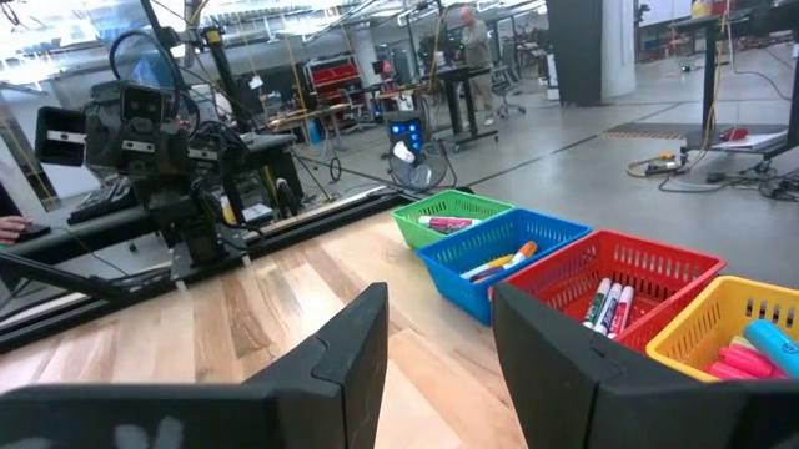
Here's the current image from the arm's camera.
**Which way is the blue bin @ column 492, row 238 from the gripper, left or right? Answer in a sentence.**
Compared with the jaws, the blue bin @ column 492, row 238 is off to the right.

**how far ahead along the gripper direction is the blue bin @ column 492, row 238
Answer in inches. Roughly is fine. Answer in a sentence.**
Measured along the approach axis, the fingertips are short of the blue bin @ column 492, row 238 by 14 in.

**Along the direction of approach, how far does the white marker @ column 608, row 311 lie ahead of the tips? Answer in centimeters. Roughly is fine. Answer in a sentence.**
The gripper's remaining advance to be level with the white marker @ column 608, row 311 is 21 cm.

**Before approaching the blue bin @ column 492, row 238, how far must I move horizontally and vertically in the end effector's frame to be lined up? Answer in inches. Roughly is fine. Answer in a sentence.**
The alignment correction needed for the blue bin @ column 492, row 238 in the end effector's frame is 4 in right and 5 in down.

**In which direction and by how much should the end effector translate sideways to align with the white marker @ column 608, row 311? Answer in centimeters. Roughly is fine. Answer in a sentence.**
Taken left-right from the claw, the white marker @ column 608, row 311 is located 17 cm right.

